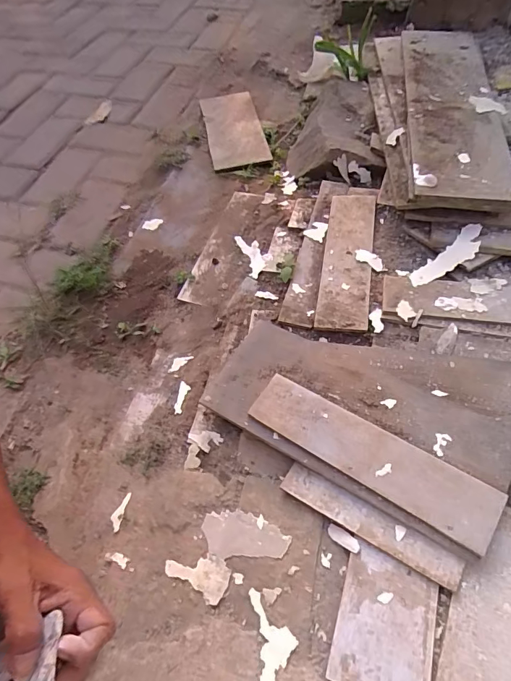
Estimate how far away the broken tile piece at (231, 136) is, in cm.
96.1
